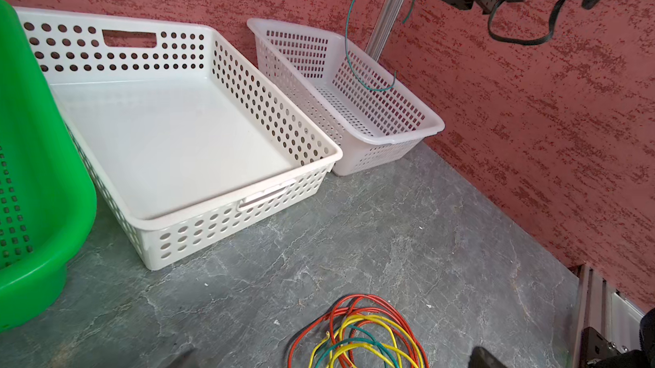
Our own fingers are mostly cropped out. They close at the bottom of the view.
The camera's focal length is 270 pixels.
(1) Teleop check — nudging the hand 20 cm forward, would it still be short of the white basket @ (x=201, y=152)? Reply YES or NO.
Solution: YES
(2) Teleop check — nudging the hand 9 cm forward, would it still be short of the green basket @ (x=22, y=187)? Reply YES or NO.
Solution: YES
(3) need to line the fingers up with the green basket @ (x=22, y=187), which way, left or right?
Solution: From what I can see, left.
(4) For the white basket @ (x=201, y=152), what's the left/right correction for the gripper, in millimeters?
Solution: I'd say 186 mm to the left.
